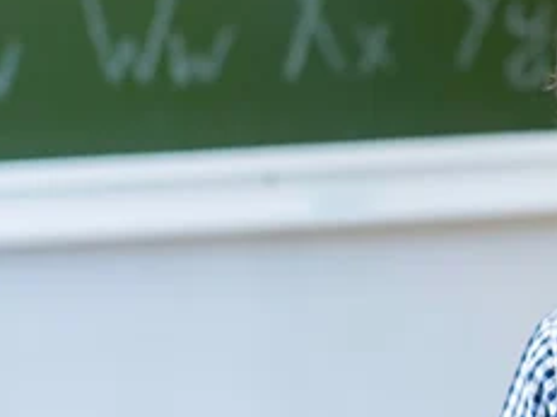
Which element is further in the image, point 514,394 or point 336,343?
point 336,343

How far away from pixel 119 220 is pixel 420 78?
1.58ft

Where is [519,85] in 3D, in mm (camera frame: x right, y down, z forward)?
(357, -183, 2284)

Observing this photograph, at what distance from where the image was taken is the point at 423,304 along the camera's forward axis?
7.59 feet

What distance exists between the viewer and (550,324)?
4.56 ft

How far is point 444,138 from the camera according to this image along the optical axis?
7.44 feet

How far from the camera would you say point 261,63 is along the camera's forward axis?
7.31 feet

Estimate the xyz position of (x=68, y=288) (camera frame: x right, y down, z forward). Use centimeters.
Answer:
(-30, 12, 226)

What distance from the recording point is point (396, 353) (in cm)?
231

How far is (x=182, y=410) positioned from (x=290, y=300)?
9.0 inches

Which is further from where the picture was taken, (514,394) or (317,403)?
(317,403)

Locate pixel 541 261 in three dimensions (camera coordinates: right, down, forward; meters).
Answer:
(0.40, 0.08, 2.33)

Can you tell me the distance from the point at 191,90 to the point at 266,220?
0.70 feet

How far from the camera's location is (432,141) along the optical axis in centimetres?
226

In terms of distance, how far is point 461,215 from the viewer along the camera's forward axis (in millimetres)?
2262

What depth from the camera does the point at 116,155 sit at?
2.22m

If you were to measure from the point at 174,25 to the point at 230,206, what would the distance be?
27 centimetres

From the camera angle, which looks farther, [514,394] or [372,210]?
[372,210]

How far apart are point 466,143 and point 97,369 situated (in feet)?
2.08

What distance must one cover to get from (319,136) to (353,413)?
16.6 inches

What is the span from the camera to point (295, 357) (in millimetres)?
2295
